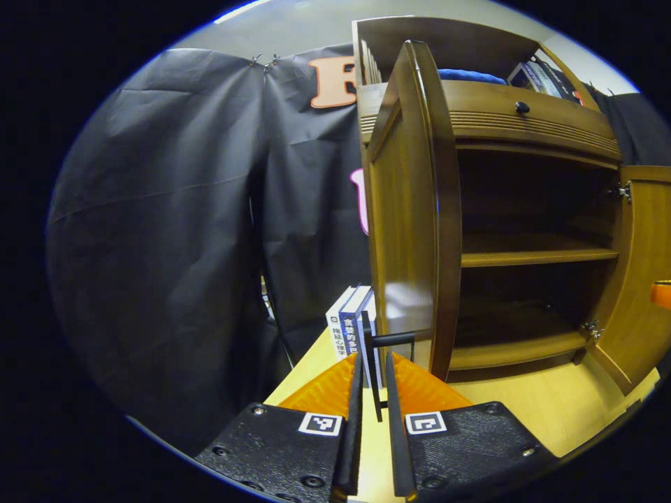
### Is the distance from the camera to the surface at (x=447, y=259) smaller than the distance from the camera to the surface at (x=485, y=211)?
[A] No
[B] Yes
[B] Yes

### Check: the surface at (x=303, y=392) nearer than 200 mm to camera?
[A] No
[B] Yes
[B] Yes

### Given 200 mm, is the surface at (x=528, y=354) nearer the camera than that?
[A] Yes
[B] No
[B] No

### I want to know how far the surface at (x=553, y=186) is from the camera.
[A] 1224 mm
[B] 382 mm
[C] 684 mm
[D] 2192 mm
[B] 382 mm

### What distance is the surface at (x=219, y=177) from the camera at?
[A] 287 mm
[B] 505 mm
[B] 505 mm

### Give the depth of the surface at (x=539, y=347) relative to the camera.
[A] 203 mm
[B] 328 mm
[B] 328 mm

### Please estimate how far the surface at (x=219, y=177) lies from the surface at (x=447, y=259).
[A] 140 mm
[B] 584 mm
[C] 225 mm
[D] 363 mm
[B] 584 mm

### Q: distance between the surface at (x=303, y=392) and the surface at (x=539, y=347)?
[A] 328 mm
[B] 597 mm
[B] 597 mm

